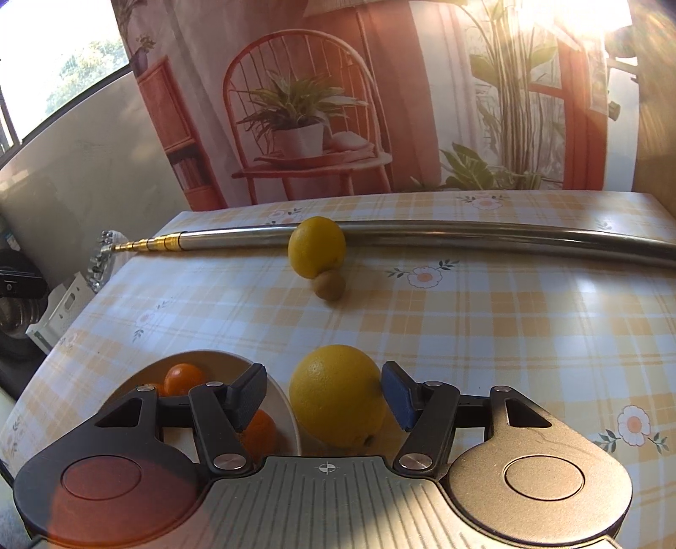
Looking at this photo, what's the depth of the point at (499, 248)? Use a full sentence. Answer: Along the camera's viewing axis, the point at (499, 248) is 10.3 inches out.
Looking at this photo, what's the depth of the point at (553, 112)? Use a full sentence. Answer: Along the camera's viewing axis, the point at (553, 112) is 16.1 inches out.
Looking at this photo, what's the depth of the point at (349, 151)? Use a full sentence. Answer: Along the camera's viewing axis, the point at (349, 151) is 27.1 inches out.
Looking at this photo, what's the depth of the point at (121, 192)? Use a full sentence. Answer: Along the camera's viewing axis, the point at (121, 192) is 42.6 inches out.
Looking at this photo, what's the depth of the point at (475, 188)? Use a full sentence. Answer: Along the camera's viewing axis, the point at (475, 188) is 24.2 inches out.
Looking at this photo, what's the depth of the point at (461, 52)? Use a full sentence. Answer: Along the camera's viewing axis, the point at (461, 52) is 16.7 inches out.
